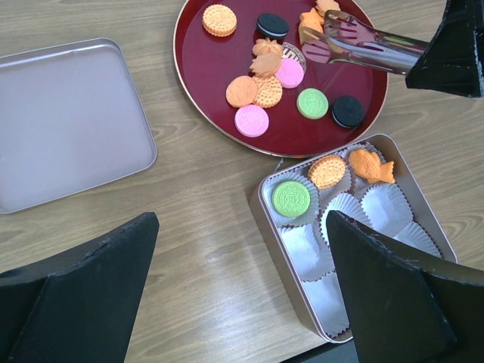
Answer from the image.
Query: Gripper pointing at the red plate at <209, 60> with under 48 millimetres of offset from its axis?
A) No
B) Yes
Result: A) No
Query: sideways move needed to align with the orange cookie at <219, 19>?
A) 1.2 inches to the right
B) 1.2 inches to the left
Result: B) 1.2 inches to the left
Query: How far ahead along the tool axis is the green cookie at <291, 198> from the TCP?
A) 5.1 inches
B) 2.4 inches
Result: A) 5.1 inches
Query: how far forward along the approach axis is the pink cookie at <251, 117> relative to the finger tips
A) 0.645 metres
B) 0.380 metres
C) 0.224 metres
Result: C) 0.224 metres
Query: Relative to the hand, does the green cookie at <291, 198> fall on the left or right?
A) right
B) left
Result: A) right
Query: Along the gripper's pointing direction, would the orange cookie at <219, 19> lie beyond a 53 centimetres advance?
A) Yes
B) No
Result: B) No
